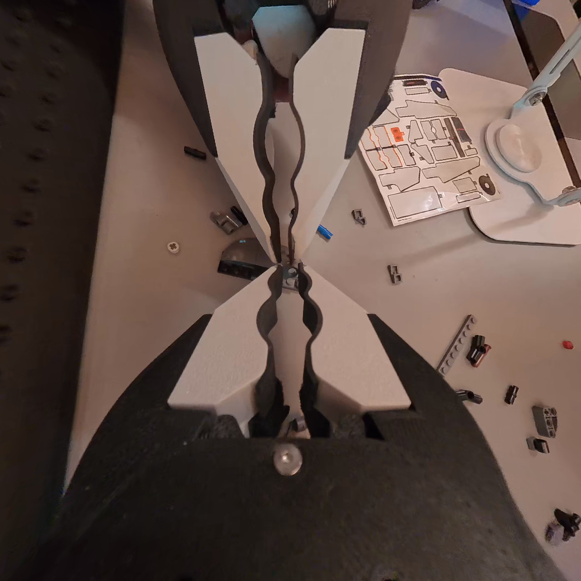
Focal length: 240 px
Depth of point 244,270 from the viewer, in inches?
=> 7.0 in
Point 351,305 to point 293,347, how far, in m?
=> 0.088 m
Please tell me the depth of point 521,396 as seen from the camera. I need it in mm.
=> 210 mm
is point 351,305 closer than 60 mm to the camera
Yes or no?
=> no
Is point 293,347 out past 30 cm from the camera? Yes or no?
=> no
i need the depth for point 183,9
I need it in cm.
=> 8.9 cm
